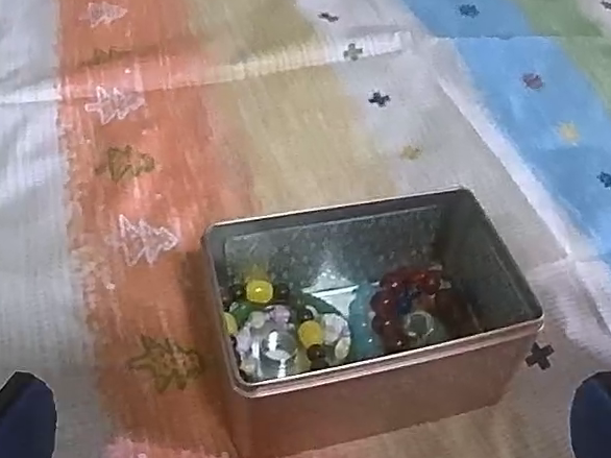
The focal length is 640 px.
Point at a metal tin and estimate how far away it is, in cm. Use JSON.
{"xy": [326, 246], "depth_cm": 32.7}
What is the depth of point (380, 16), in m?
0.548
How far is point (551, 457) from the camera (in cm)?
27.9
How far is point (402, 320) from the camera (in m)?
0.333
